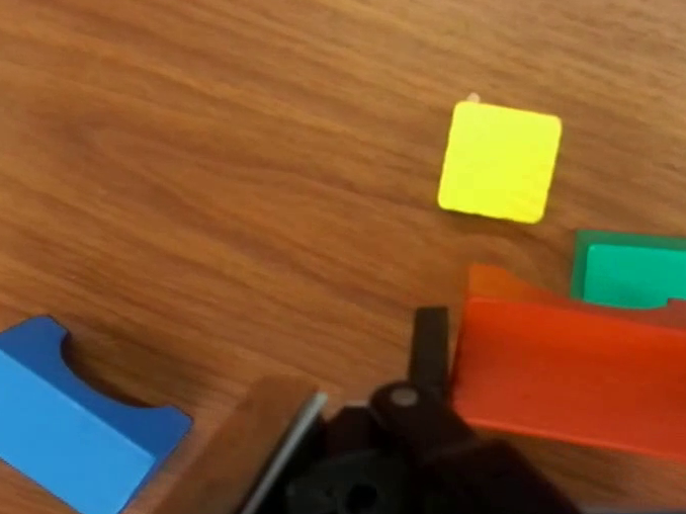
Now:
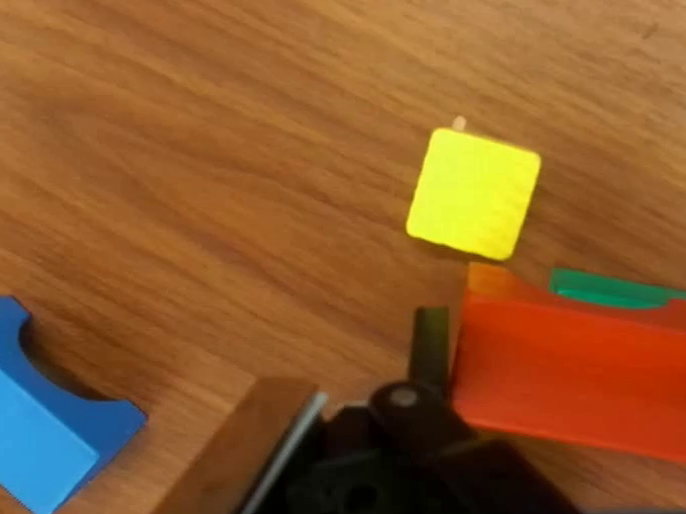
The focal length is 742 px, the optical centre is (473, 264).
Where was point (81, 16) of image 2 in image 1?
[93, 32]
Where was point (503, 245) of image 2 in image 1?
[533, 208]
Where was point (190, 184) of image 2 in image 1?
[216, 186]
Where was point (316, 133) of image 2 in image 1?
[334, 123]
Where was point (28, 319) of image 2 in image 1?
[67, 335]
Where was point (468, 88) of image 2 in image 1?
[478, 64]
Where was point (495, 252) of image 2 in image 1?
[526, 216]
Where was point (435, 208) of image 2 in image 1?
[464, 180]
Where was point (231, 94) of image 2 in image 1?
[248, 94]
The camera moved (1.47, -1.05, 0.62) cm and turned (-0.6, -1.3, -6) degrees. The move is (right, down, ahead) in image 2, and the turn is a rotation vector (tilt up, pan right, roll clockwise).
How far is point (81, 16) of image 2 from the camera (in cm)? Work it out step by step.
Match in image 1: (93, 32)
Lens distortion: small
Without the rotation = (93, 32) rotated by (0.6, 1.3, 6) degrees = (139, -11)
Shift in x = 139 - 81 = 58 px
Pixels from centre = 139 - 473 = -334 px
Depth = (focal length · move right - pixels from centre · move ahead) / shift = (742 · 1.47 - (-334) · 0.62) / 58 = (1090.74 - (-207.08)) / 58 = 1297.82 / 58 = 22.4 cm
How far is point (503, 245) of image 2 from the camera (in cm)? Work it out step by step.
Match in image 1: (533, 208)
Lens distortion: small
Without the rotation = (533, 208) rotated by (0.6, 1.3, 6) degrees = (556, 208)
Shift in x = 556 - 503 = 53 px
Pixels from centre = 556 - 473 = 83 px
Depth = (focal length · move right - pixels from centre · move ahead) / shift = (742 · 1.47 - 83 · 0.62) / 53 = (1090.74 - 51.46) / 53 = 1039.28 / 53 = 19.6 cm
